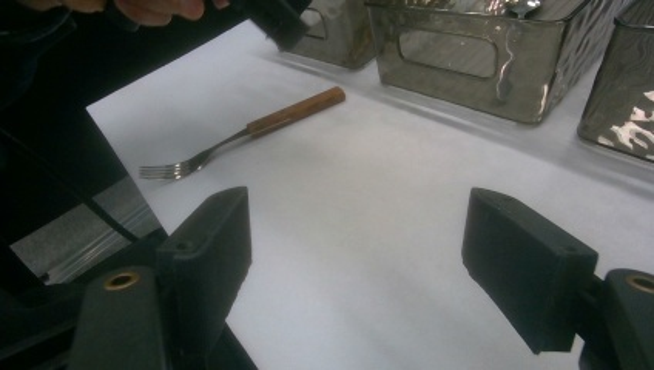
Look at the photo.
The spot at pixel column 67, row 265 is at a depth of 1183 mm.
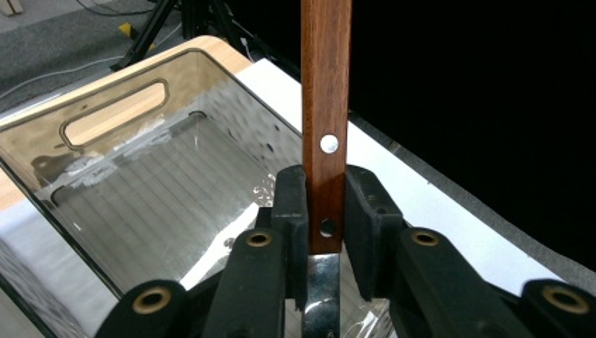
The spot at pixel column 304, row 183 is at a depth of 88 mm.
